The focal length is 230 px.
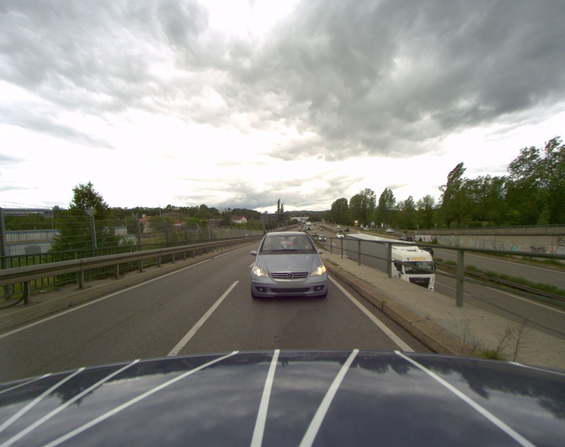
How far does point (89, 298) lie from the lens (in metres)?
5.72

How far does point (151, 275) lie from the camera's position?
8693 millimetres

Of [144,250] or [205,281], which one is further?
[144,250]

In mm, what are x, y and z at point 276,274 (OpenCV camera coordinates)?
(-138, 1108, 4964)

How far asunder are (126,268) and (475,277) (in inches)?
1180

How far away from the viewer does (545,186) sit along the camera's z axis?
48.0 metres

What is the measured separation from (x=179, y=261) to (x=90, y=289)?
20.5 ft

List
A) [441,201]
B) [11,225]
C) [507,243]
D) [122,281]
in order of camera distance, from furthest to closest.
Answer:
[441,201], [507,243], [122,281], [11,225]

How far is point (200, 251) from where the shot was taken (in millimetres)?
17021

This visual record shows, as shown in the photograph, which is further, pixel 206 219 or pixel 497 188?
pixel 497 188

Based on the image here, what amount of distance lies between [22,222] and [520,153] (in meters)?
68.4

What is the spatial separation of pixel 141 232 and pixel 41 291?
15.5ft

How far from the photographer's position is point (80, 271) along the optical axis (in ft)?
19.5

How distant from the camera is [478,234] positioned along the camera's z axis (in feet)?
137

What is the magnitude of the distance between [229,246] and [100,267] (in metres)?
16.7

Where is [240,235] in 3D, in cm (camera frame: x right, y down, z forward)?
(-618, 176, 3356)

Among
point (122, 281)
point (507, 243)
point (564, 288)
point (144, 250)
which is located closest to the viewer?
point (122, 281)

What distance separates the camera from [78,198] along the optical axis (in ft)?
34.2

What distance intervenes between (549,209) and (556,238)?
839 inches

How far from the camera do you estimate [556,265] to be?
29.4 meters

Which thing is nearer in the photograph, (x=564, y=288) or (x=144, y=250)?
(x=144, y=250)

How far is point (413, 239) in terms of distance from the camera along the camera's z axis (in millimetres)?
54418

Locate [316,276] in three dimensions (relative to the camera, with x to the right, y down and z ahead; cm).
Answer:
(72, 117, 511)
